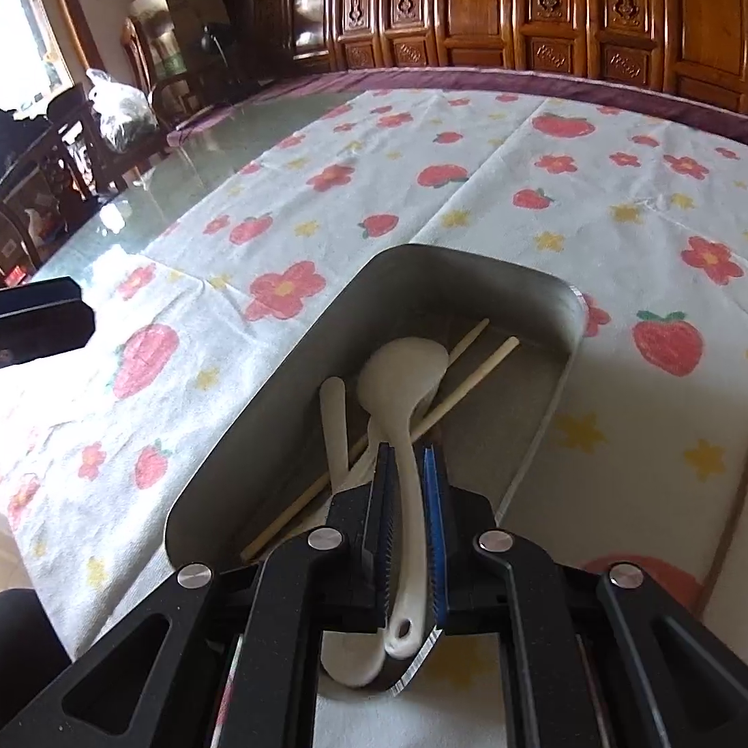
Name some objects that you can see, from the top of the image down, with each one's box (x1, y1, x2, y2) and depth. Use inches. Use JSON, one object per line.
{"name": "white plastic bag", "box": [87, 69, 158, 153], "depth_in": 50.0}
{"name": "gray metal tray", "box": [165, 245, 586, 569], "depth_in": 7.9}

